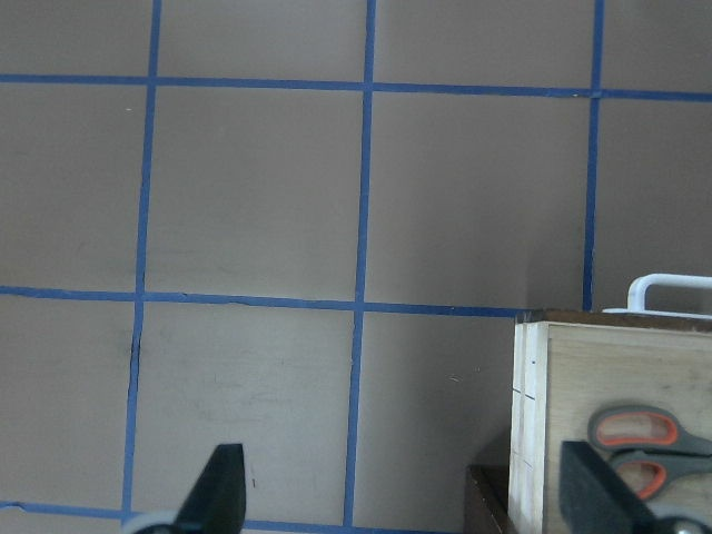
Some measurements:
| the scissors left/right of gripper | Right. |
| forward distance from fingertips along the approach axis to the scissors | 24.1 cm. |
